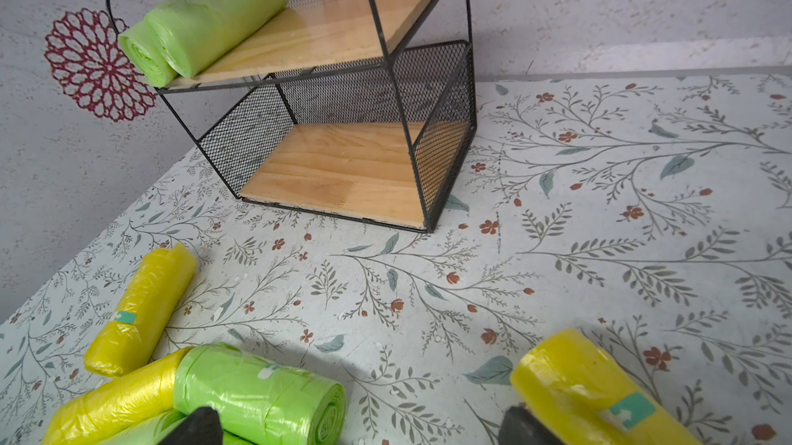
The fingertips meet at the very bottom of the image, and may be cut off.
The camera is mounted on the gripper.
What's the horizontal offset of the light green roll at (137, 40) from the tool tip in this view? (in centimetres) Answer in JSON. Positive means right. -> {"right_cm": -21.4}
Forward distance along the gripper's axis, fingertips to the light green roll at (137, 40)? (in centimetres) Answer in JSON. -> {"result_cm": 28.6}
how far ahead along the gripper direction is the yellow trash-bag roll at (121, 349)
(in centimetres) Answer in JSON. -> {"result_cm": 16.9}
To point directly at the light green roll at (137, 40), which way does the arm need to shift in the wrist camera view, upward or downward? Answer in JSON. -> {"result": "up"}
What is the lateral distance, with direction, from the gripper tips to the yellow trash-bag roll at (121, 349)? (in centimetres) Answer in JSON. Use signs: + is right. -> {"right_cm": -23.3}
